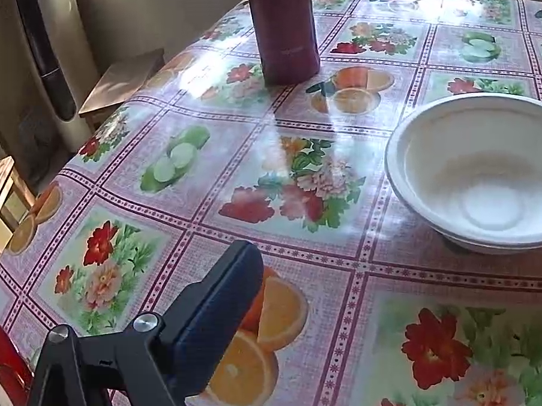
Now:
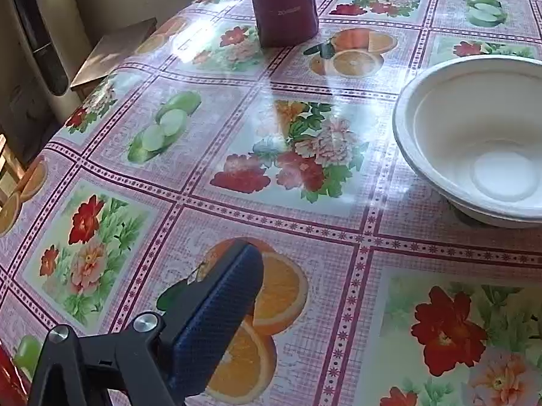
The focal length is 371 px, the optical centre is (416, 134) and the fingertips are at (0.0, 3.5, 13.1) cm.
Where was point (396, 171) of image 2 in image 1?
[390, 203]
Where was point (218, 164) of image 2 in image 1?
[226, 195]
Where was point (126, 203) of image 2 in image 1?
[139, 229]
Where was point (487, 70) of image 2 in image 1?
[475, 108]
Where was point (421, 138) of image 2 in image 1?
[411, 173]
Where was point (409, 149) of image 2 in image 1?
[399, 183]
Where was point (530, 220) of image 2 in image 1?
[513, 247]
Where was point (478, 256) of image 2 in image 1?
[465, 281]
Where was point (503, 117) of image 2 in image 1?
[490, 151]
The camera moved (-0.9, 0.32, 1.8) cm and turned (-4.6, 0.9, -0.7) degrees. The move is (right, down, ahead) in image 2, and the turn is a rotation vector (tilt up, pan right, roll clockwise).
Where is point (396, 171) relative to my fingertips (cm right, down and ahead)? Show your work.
Match in image 1: (390, 203)
Lens distortion: small
With the camera's turn undone = (390, 203) rotated by (4.6, -0.9, 0.7) degrees = (384, 172)
Shift in x = 384 - 396 = -12 px
Pixels from centre = 384 - 416 = -32 px
Depth = (focal length × move right - pixels from centre × move ahead) / shift = (371 × (-0.9) - (-32) × 1.8) / (-12) = (-333.9 - (-57.6)) / (-12) = -276.3 / (-12) = 23.0 cm
Right of the camera = (x - centre x) × depth / focal length = (396 - 416) × 23.0 / 371 = -1.2 cm
Down from the camera = (y - centre y) × depth / focal length = (171 - 134) × 23.0 / 371 = 2.3 cm
From the fingertips = (right, down, depth) - fingertips = (-1.2, 2.3, 23.0) - (0.0, 3.5, 13.1) = (-1.2, -1.2, 9.9) cm
Is that point where the fingertips would close? no
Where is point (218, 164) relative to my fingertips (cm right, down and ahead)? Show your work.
Match in image 1: (226, 195)
Lens distortion: too large to triangulate
Estimated depth ≈ 22.1 cm
Right of the camera ≈ -13.2 cm
Down from the camera ≈ 2.0 cm
From the fingertips = (right, down, depth) - fingertips = (-13.2, 2.0, 22.1) - (0.0, 3.5, 13.1) = (-13.2, -1.5, 9.0) cm
Is that point where the fingertips would close? no
